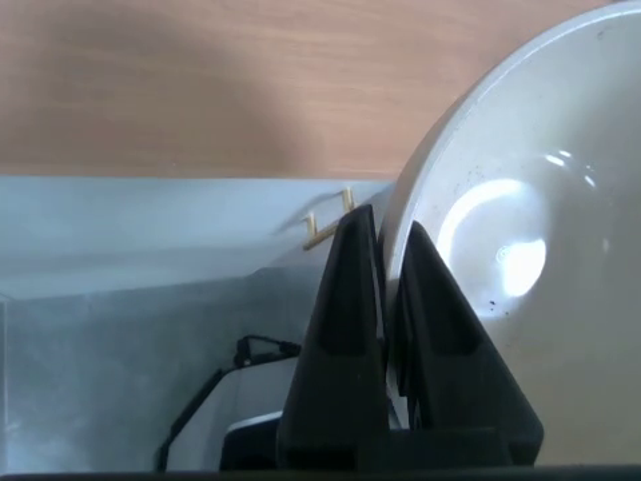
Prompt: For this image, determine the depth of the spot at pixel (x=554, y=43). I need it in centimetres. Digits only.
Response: 10.5

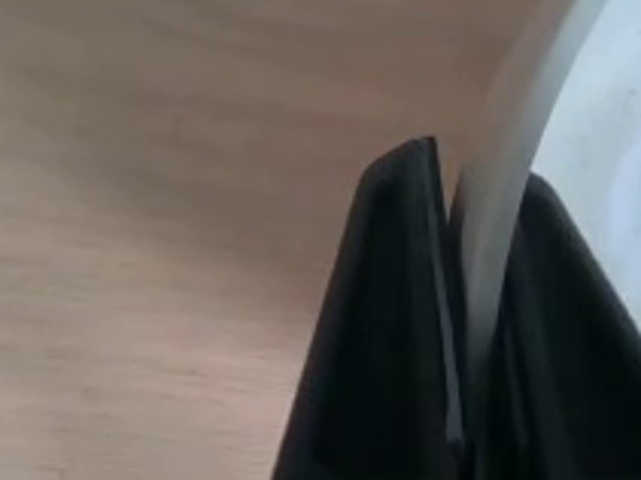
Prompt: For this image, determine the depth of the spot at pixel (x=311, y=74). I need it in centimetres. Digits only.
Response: 17.0

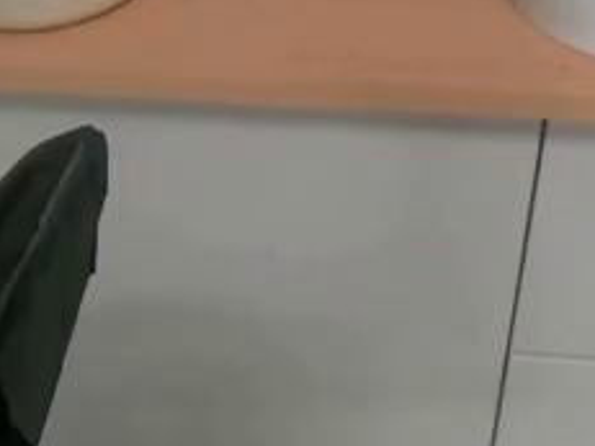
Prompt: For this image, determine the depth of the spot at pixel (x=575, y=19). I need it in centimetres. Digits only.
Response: 38.1

